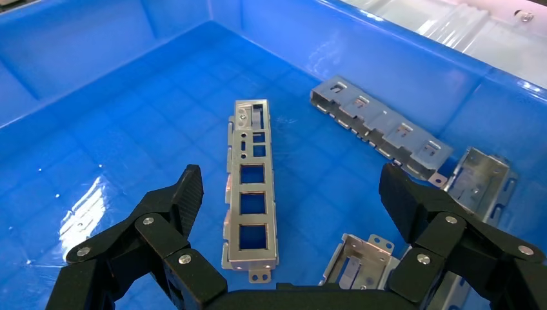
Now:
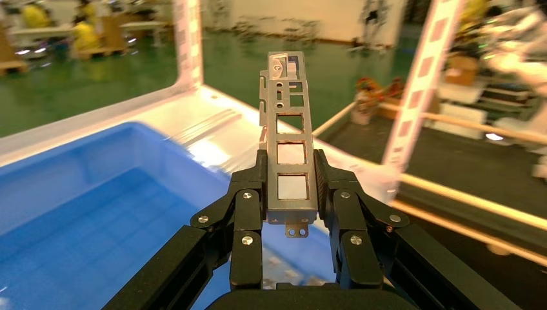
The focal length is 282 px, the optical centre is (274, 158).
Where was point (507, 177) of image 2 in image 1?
out of view
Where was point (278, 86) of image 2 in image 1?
moved
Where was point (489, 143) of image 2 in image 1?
out of view
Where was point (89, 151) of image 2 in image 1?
[159, 12]
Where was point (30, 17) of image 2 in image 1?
out of view
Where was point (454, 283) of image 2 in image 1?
on the gripper
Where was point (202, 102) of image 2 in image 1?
out of view
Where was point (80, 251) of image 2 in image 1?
[163, 127]
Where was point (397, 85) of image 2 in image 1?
out of view
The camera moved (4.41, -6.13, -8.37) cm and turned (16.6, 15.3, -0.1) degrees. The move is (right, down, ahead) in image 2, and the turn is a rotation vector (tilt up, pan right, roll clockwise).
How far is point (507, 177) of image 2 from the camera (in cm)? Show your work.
Match in image 1: out of view, so can't triangulate
Depth ≈ 106.5 cm
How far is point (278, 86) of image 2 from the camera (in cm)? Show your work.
Match in image 1: it moved, so can't triangulate
Depth ≈ 19.4 cm
